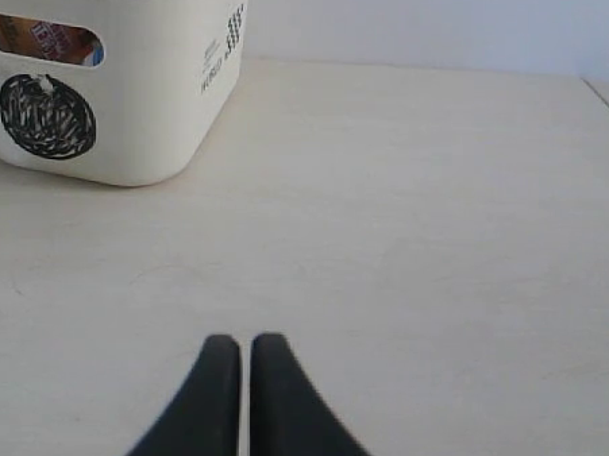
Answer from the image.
### How far is the circle bin seen at (142, 108) displaced sideways from the gripper fingers? Give it in centimeters. Roughly is fine. Number only. Positive means right.
-7

### How far forward, along the gripper's axis, is the circle bin seen at (142, 108) from the tips of the jaws? Give it in centimeters. Roughly is fine. Number only.
31

